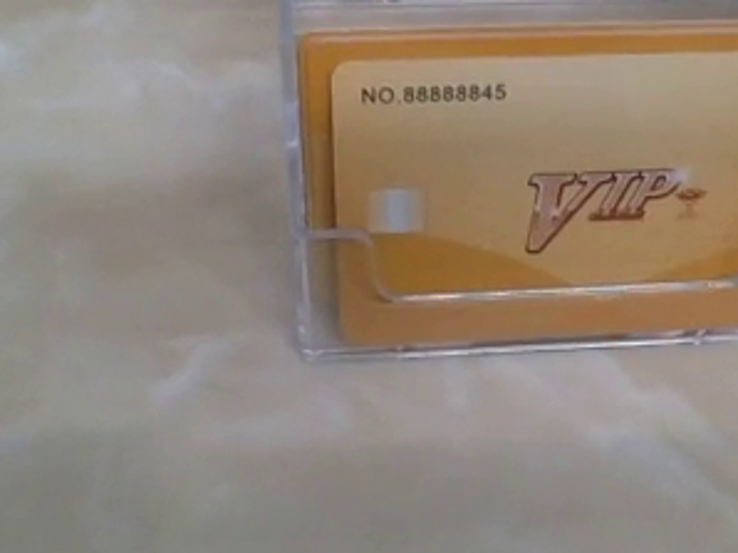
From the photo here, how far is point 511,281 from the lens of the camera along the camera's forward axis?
0.595 feet

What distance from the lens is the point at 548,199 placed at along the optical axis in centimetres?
17.4

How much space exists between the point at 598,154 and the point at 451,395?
5.2 centimetres

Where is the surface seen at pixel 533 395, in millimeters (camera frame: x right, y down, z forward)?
(31, 22, 183)

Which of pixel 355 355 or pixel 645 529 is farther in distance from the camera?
pixel 355 355

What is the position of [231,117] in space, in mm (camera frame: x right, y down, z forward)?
(-32, -37, 229)

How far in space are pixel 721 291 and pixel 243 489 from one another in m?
0.10

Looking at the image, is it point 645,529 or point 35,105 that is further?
point 35,105

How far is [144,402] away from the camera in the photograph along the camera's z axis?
18.2cm

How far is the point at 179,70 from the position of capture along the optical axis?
0.783ft

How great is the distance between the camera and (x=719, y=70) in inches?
6.47

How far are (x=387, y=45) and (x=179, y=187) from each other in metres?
0.07

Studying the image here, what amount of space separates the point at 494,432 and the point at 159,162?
0.10 m

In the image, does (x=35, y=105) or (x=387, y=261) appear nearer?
(x=387, y=261)

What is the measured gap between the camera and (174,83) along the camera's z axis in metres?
0.23

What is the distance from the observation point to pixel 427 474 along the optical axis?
0.17 meters

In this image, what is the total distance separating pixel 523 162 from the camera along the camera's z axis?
0.17m
